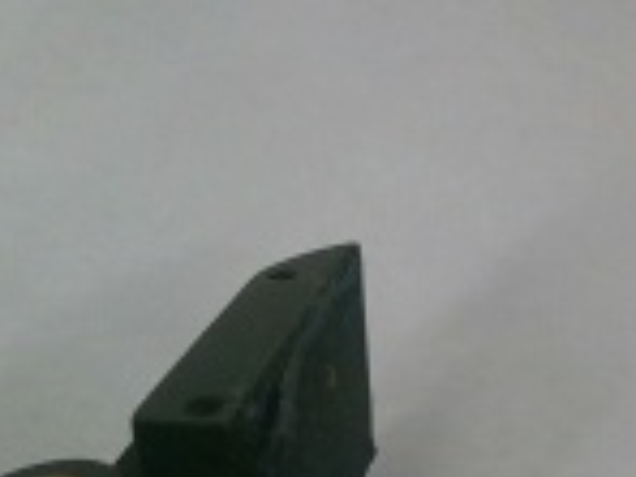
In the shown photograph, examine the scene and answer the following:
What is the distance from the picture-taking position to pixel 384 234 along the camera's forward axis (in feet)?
0.510

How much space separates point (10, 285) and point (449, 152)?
0.072m

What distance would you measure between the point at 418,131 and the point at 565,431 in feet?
0.195

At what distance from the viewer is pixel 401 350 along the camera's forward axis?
145 mm

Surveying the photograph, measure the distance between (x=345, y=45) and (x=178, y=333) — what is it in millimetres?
64

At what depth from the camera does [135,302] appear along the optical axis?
14.4 centimetres

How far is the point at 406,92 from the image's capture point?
0.171 m

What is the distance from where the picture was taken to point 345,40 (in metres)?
0.175

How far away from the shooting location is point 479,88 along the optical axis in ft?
0.571

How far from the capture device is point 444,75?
0.174 m

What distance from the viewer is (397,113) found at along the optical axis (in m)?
0.168

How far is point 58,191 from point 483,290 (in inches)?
2.60

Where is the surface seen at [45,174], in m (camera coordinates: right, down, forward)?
(-0.039, -0.009, 0.153)

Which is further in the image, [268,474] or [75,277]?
[75,277]

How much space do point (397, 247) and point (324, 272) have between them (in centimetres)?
5.8

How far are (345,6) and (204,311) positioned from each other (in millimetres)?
68

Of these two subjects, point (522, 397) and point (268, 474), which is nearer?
point (268, 474)

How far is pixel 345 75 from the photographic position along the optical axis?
171mm

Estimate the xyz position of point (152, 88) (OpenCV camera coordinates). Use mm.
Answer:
(-25, -24, 164)

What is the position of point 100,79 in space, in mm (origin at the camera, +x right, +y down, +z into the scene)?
(-33, -25, 163)
